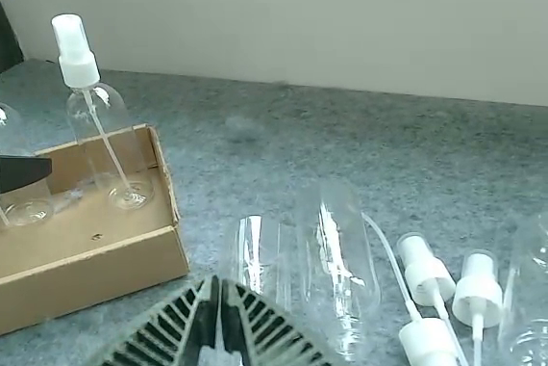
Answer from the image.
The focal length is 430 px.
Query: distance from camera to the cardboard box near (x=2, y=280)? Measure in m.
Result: Approximately 0.239 m.
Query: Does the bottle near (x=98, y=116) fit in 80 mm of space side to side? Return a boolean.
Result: true
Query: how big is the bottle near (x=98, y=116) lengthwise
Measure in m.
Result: 0.145 m end to end.
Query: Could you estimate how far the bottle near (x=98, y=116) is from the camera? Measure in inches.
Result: The bottle near (x=98, y=116) sits about 11.7 in away.
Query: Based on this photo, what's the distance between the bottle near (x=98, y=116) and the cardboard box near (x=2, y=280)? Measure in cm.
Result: 12.3 cm
